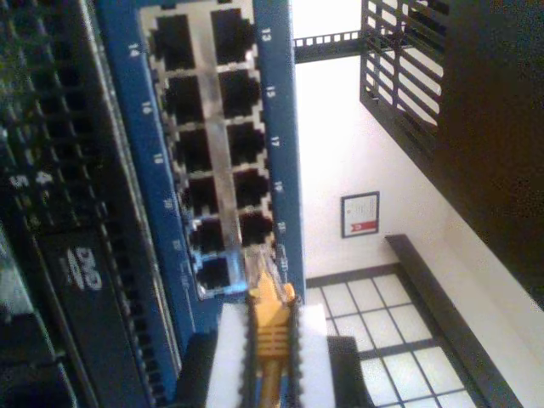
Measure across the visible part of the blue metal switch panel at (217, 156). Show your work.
Actual size ≈ 4.3 cm
Opposite edges: (138, 174), (295, 139)
Size in the image = √((295 − 138)² + (174 − 139)²) = 161 px
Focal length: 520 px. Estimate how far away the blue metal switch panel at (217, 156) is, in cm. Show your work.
Distance from the camera = focal length × actual size / size in the image = 520 × 4.3 / 161 = 13.9 cm
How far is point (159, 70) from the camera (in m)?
0.12
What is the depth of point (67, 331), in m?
0.14
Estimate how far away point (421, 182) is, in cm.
420.3
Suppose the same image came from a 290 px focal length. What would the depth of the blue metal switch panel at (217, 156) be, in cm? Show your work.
Distance from the camera = focal length × actual size / size in the image = 290 × 4.3 / 161 = 7.7 cm
